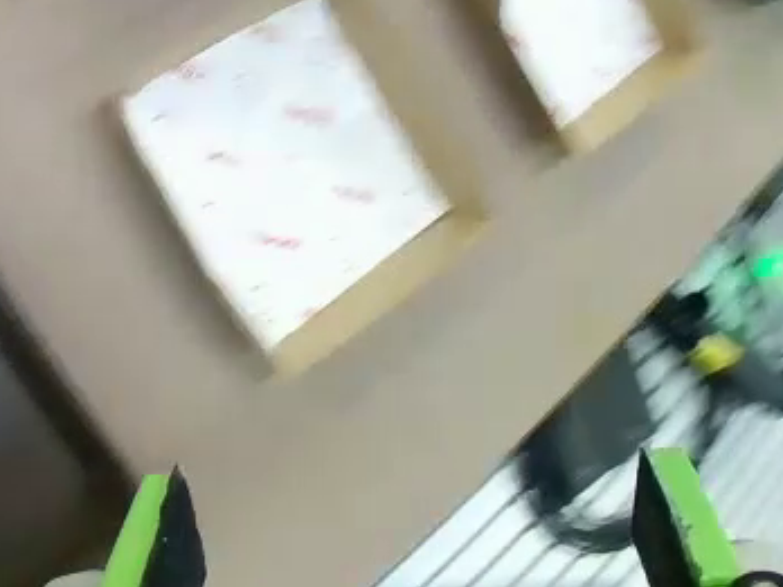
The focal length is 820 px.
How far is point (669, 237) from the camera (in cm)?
50.3
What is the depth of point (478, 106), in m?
0.433
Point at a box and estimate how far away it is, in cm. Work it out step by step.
Pixel: (320, 199)
Edges: (234, 35), (390, 307)
Apparent size = √((390 - 234)² + (307 - 35)²) = 314 px
Real size ≈ 14.9 cm
Distance = focal length × real size / apparent size = 820 × 14.9 / 314 = 38.9 cm
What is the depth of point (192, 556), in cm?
12.4
